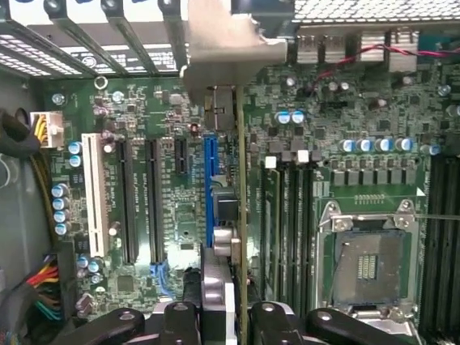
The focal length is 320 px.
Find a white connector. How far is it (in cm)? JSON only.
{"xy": [50, 137], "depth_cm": 20.2}
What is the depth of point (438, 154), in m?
0.222
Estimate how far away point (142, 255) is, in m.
0.236
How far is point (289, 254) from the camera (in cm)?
23.6
